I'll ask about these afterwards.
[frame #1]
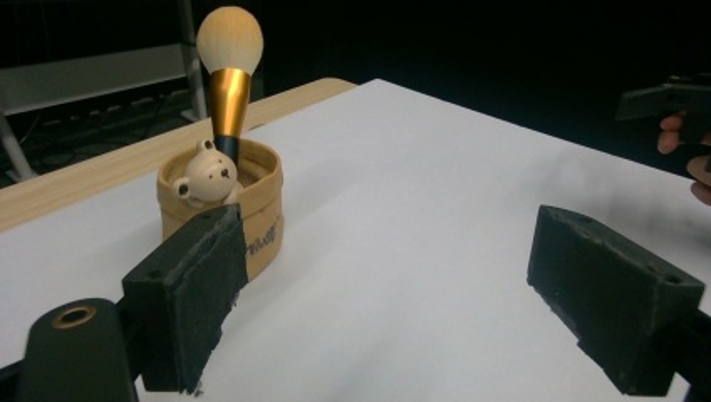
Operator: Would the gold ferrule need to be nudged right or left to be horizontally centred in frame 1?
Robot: right
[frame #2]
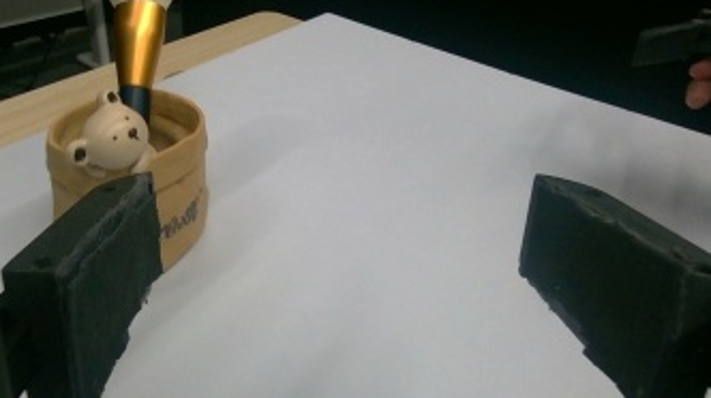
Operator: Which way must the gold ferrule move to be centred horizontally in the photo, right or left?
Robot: right
